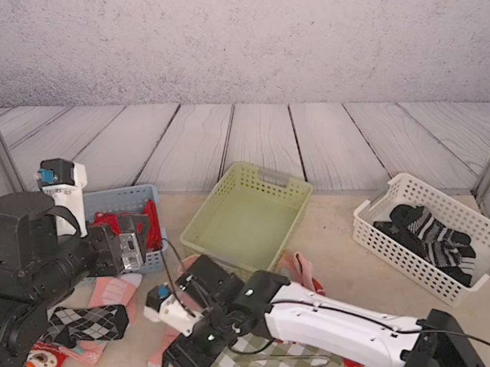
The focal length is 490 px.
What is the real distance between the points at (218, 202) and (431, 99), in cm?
53.1
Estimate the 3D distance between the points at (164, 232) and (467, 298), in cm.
64.6
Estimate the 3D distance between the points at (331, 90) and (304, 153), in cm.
17.6
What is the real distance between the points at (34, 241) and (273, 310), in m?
0.291
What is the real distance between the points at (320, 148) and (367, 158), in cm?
12.3
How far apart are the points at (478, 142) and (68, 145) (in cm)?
98.2
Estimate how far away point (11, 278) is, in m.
0.461
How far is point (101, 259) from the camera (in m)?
0.577
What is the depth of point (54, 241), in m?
0.485
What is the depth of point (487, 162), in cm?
119.2
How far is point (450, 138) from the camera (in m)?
1.156
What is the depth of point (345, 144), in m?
1.166
